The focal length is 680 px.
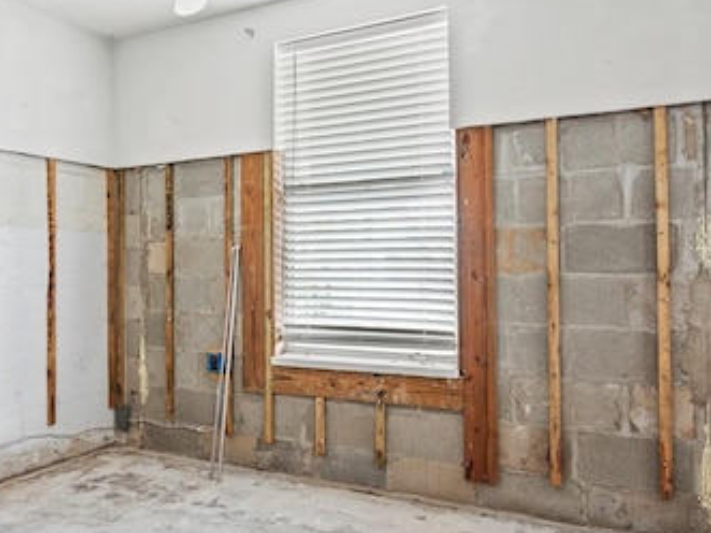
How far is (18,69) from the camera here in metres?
4.18

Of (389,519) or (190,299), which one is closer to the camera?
(389,519)

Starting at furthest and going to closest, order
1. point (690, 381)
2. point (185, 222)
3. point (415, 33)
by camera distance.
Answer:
point (185, 222) → point (415, 33) → point (690, 381)

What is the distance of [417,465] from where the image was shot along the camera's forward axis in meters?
3.76

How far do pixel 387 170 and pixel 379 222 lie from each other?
11.6 inches

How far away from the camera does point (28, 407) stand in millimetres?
4157

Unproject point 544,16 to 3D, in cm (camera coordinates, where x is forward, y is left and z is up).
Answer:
(353, -93, 124)

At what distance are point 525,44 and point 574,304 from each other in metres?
1.34

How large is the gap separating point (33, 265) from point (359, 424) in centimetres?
231

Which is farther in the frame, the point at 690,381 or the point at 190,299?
the point at 190,299

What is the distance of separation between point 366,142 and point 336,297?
92cm

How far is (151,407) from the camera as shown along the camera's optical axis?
465cm

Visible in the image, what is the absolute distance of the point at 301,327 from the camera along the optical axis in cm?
417

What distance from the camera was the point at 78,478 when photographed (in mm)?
4020

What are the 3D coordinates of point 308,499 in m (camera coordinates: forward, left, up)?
(3.69, 0.27, -1.30)

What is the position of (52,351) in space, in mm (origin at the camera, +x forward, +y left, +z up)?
(4315, 1994, -561)

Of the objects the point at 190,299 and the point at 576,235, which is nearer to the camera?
the point at 576,235

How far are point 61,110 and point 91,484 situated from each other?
2432mm

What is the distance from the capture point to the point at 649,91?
10.8 feet

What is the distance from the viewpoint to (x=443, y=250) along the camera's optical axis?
3751 millimetres

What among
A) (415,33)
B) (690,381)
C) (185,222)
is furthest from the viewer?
(185,222)

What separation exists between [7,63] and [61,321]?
1636 mm

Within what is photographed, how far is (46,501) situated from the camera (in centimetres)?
358
